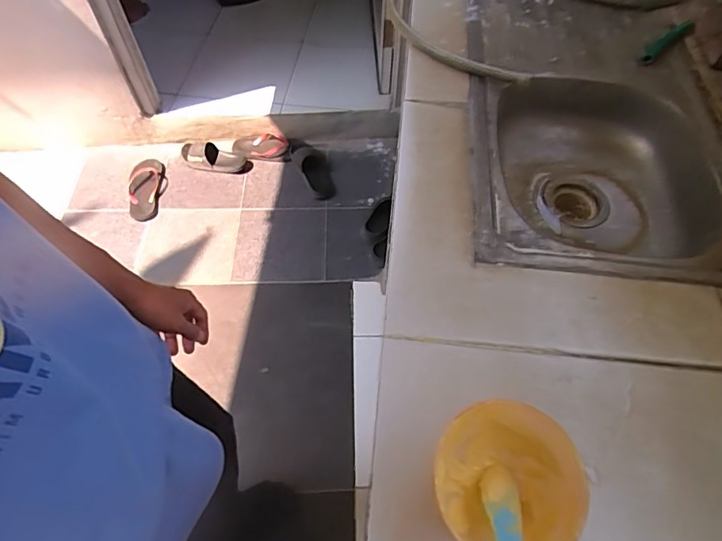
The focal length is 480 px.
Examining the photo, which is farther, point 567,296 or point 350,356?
point 350,356

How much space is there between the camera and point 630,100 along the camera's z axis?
77.6 centimetres

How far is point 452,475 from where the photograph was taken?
17.12 inches

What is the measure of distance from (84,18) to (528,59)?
4.220ft

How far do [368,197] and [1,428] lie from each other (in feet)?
4.869

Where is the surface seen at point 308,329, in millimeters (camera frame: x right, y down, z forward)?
(-154, 171, 1437)

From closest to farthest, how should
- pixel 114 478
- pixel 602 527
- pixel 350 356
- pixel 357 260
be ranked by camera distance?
pixel 114 478
pixel 602 527
pixel 350 356
pixel 357 260

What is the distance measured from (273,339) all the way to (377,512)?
1001 millimetres

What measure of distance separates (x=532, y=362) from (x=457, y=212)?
208 mm

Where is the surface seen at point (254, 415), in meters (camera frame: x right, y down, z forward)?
(-0.285, 0.387, 1.325)

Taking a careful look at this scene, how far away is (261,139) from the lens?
1.785 metres

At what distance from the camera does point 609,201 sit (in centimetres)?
78.7

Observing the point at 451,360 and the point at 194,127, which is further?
the point at 194,127

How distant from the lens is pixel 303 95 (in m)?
1.767

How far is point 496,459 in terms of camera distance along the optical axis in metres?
0.450

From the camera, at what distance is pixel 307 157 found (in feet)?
5.688

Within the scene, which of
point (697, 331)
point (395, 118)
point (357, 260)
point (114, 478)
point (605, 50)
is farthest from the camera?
point (395, 118)

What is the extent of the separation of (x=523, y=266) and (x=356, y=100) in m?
1.329

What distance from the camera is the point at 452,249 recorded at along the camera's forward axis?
0.589 metres

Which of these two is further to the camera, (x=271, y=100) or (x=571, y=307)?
(x=271, y=100)

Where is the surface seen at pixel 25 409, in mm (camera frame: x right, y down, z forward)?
(-176, 72, 262)

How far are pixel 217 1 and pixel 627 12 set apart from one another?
5.848ft

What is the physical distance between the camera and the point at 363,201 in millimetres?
1670
